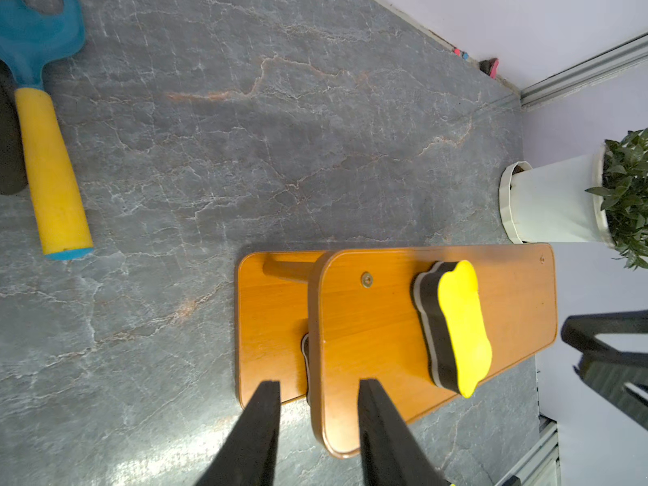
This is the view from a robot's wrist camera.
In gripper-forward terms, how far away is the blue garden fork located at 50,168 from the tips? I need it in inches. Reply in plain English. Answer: Projected onto the approach axis, the distance from the fingertips to the blue garden fork located at 50,168 comes to 4.3 in.
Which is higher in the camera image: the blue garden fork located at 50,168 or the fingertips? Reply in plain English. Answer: The blue garden fork located at 50,168 is higher in the camera image.
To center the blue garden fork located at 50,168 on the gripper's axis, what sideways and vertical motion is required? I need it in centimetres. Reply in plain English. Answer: To line the gripper up with the blue garden fork located at 50,168 in its own frame, it should move 16.6 cm to the left and 4.8 cm up.
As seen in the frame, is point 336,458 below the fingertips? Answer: Yes.
